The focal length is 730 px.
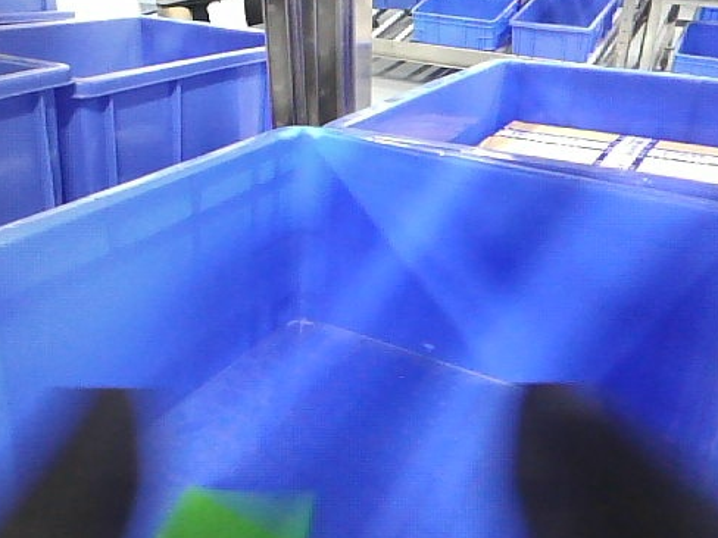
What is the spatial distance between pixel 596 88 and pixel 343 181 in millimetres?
479

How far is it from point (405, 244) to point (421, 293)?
1.49 inches

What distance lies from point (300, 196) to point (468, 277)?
13.6 centimetres

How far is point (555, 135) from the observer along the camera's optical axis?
858 mm

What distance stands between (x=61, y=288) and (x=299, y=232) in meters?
0.226

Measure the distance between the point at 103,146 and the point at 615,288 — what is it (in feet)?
1.551

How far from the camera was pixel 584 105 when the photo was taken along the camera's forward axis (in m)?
0.886

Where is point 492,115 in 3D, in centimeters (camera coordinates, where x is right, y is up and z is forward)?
(16.4, 19.1, 90.4)

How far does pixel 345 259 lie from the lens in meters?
0.550

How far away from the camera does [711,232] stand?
16.79 inches

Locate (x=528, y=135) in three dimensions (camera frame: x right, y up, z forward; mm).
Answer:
(198, 156, 858)

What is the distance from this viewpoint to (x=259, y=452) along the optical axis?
449 mm

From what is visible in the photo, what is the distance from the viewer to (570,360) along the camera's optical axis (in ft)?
1.621

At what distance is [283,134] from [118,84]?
0.243 m

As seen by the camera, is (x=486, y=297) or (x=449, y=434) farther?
(x=486, y=297)

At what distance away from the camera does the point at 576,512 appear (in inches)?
3.77

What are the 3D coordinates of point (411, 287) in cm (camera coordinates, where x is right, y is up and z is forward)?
(3.8, -1.4, 53.2)

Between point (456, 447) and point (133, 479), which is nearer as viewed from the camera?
point (133, 479)

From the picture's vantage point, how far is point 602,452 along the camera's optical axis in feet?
0.315

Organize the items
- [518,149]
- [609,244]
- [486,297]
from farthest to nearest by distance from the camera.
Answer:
[518,149] → [486,297] → [609,244]

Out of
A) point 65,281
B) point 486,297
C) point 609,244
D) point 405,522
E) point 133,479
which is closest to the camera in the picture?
point 133,479

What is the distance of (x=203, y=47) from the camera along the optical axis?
102.0 cm

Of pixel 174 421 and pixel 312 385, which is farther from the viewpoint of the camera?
pixel 312 385
